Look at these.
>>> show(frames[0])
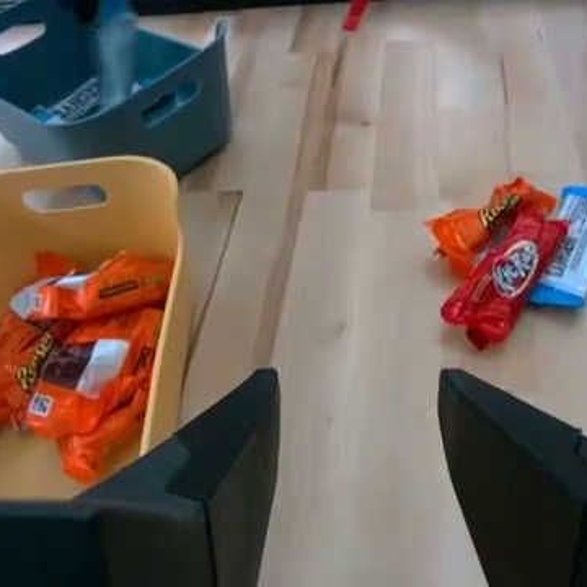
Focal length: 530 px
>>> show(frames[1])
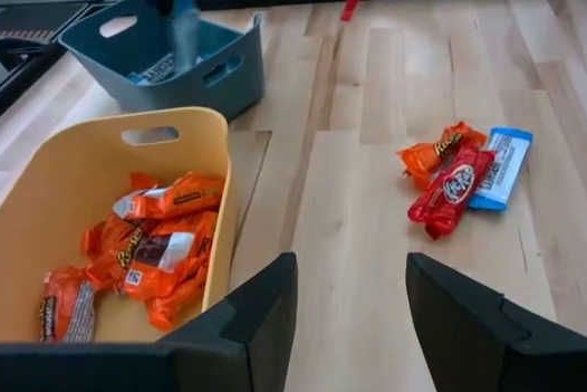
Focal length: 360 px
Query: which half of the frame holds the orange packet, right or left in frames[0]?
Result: left
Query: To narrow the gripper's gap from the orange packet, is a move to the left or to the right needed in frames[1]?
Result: left
